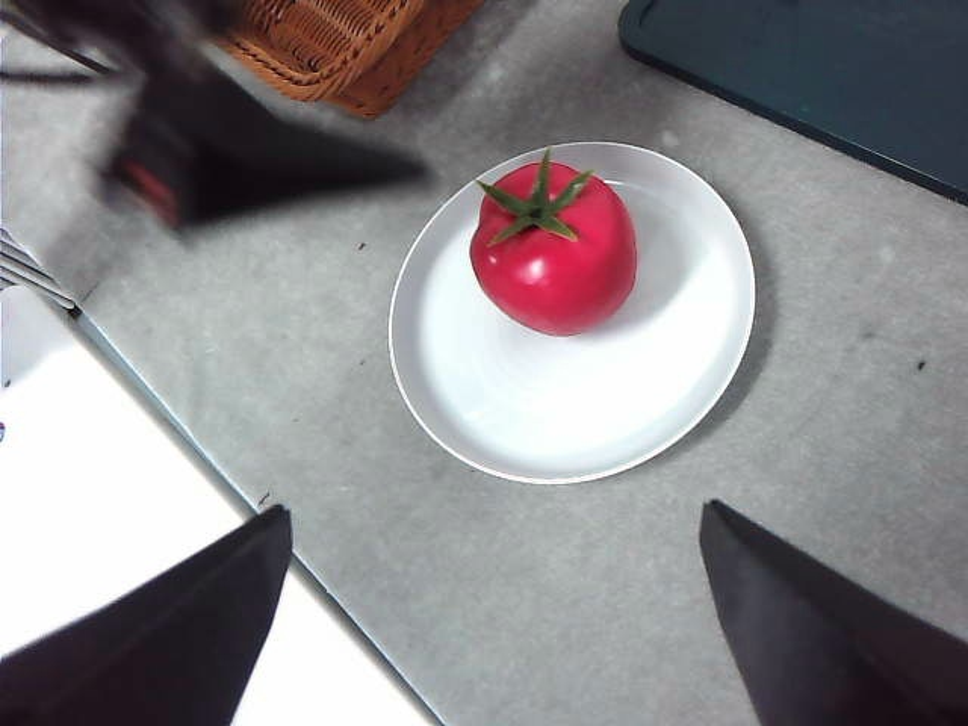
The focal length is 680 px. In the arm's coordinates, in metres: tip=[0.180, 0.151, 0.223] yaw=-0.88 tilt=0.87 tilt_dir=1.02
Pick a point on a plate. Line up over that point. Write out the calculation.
Plate: pixel (605, 409)
Where the gripper would land: (657, 616)
Offset right in the picture ≈ -0.015 m
Offset up in the picture ≈ 0.094 m
Picture right, in the arm's axes = (cos(yaw), sin(yaw)) = (cos(-0.88), sin(-0.88)) = (0.637, -0.771)
Picture up, in the arm's axes = (-sin(yaw), cos(yaw)) = (0.771, 0.637)
Move = offset right * picture right + offset up * picture up = -0.015 * (0.637, -0.771) + 0.094 * (0.771, 0.637) = (0.063, 0.071) m
Goal = tip + move = (0.180, 0.151) + (0.063, 0.071) = (0.243, 0.222) m
Length of the move = sqrt(0.063^2 + 0.071^2) = 0.095 m
Lined up before the move (within 0.02 m)? 0.095 >= 0.02, so no
